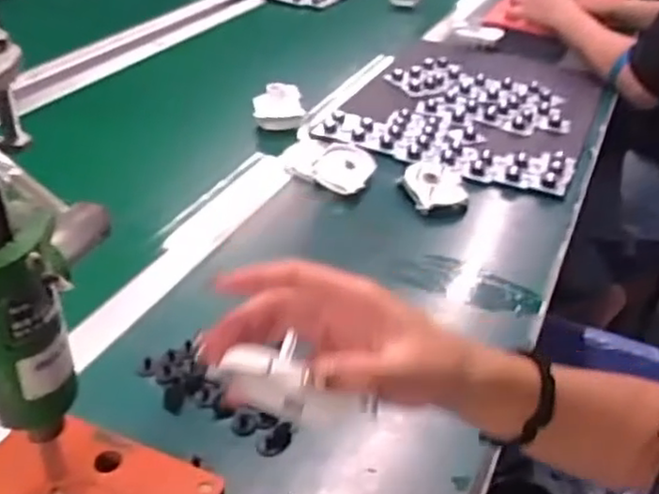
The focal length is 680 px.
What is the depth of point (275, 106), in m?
0.960
